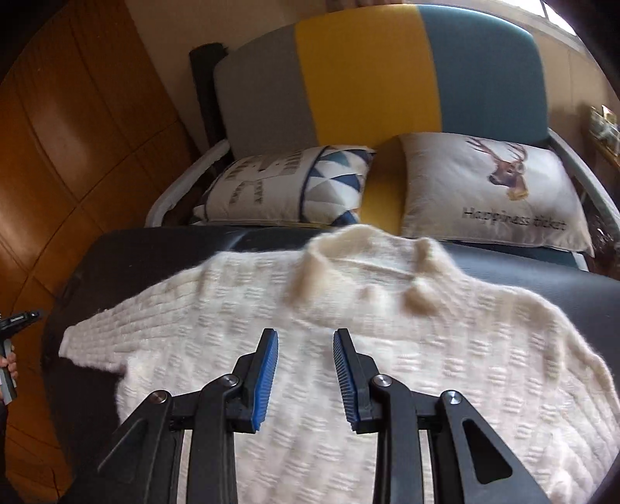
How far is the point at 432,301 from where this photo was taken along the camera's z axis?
168 mm

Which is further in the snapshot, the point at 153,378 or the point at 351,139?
the point at 351,139

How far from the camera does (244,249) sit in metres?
0.321

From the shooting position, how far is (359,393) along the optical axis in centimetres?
7.4

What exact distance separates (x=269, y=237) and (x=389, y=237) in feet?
0.538

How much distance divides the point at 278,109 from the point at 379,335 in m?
0.761

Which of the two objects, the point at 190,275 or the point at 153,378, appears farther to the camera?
the point at 190,275

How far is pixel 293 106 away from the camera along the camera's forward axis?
2.042 ft

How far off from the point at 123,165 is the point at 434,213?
1.303 metres

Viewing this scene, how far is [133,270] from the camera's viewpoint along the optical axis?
0.403m

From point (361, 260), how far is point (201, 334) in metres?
0.174

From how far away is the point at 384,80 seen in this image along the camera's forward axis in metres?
0.464

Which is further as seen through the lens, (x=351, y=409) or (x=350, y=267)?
(x=350, y=267)

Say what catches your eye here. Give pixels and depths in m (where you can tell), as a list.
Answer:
- wall [167, 42]
- geometric-patterned cushion [286, 186]: 0.545 m
- window [558, 12]
- dark mat [162, 252]: 0.389 m
- padded headboard [360, 73]: 0.476 m
- deer-print cushion [492, 186]: 0.356 m

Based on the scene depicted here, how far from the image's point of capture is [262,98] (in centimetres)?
63.3

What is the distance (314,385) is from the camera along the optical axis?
163 millimetres

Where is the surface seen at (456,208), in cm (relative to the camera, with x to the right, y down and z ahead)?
(30.6, -12.6, 40.0)

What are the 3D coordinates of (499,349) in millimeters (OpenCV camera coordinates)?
(150, 60, 131)
